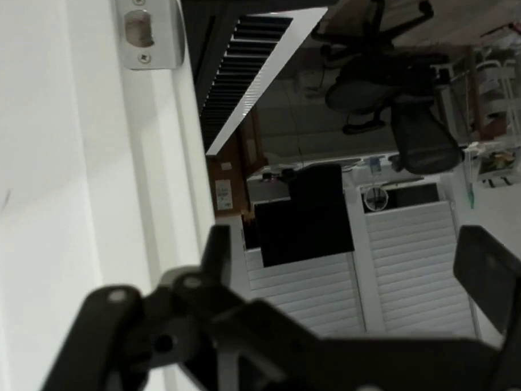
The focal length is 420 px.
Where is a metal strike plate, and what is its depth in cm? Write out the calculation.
Pixel: (165, 31)
Endpoints: (118, 30), (183, 26)
Apparent size = sqrt((183 - 118)**2 + (30 - 26)**2) = 65 px
Real size ~ 4.3 cm
Distance from the camera = focal length * real size / apparent size = 420 * 4.3 / 65 = 27.8 cm
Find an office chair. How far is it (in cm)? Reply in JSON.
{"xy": [423, 141], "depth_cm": 246.5}
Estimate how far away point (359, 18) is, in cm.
243.7
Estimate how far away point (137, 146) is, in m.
0.266
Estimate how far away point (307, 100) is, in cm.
318.4
